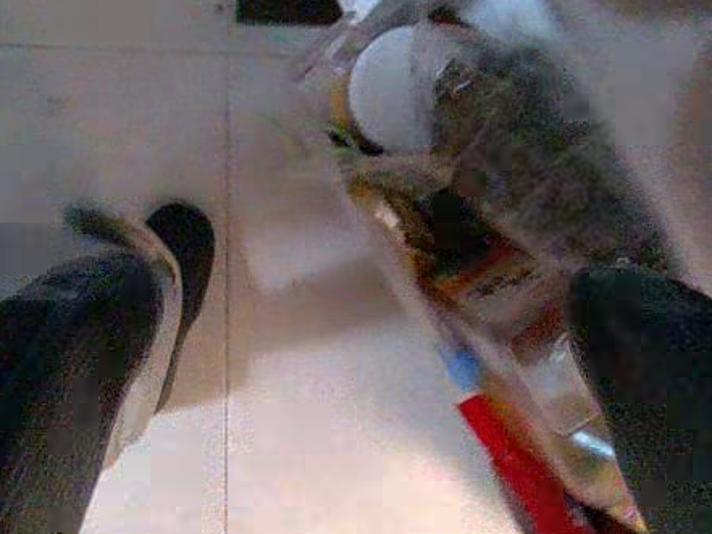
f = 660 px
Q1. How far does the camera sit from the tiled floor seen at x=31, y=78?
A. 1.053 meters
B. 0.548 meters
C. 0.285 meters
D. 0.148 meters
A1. B

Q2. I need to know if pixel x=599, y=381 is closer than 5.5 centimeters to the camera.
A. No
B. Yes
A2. A

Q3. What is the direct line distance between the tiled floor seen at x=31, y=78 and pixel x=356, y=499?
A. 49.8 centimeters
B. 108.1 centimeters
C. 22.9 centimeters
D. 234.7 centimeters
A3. A

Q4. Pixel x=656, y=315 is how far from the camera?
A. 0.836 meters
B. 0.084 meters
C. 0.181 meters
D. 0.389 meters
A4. B

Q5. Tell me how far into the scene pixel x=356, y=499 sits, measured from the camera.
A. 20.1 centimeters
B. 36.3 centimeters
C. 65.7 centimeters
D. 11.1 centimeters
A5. C

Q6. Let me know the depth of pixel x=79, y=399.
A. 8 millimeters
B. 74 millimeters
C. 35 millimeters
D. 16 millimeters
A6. B

